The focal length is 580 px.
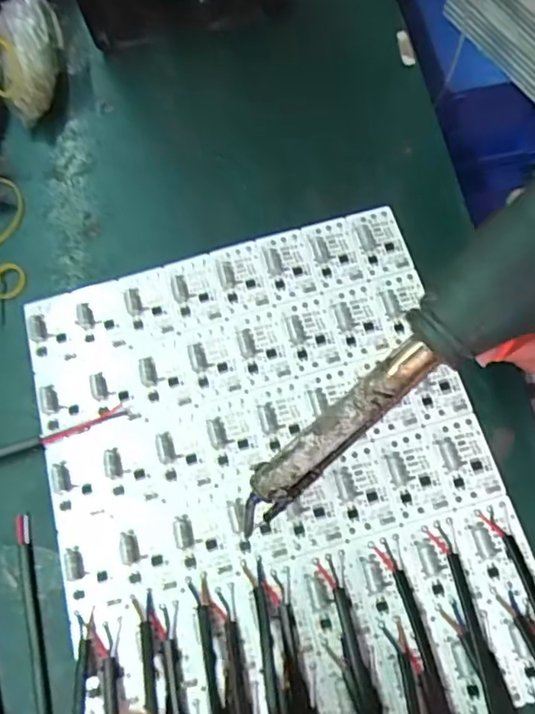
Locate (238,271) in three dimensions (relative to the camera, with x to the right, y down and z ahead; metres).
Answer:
(-0.015, -0.045, 0.306)

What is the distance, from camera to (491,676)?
0.790 feet

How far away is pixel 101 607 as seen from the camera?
258 mm

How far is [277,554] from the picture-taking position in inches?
10.25

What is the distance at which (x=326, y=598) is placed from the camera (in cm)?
25.2

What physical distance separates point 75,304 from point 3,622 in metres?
0.153

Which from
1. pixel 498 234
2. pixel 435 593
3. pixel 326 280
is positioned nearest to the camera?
pixel 498 234

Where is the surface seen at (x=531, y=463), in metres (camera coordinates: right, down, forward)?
(0.122, 0.049, 0.270)

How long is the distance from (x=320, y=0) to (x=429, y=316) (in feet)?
0.863

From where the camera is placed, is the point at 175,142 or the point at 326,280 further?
the point at 175,142

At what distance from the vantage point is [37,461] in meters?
0.280

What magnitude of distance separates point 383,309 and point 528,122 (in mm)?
696

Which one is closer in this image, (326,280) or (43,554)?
(43,554)

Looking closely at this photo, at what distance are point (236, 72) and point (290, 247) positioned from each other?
0.413 ft

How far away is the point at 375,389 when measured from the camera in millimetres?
207

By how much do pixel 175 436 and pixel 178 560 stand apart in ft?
0.184

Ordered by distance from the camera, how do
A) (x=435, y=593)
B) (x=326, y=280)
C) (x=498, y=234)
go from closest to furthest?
(x=498, y=234) < (x=435, y=593) < (x=326, y=280)

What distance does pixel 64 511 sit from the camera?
272 millimetres

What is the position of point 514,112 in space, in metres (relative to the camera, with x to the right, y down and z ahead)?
(0.341, -0.337, 0.802)

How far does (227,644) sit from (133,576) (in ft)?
0.165

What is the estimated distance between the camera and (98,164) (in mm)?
339

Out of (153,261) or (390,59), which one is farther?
(390,59)

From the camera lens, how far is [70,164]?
341 mm
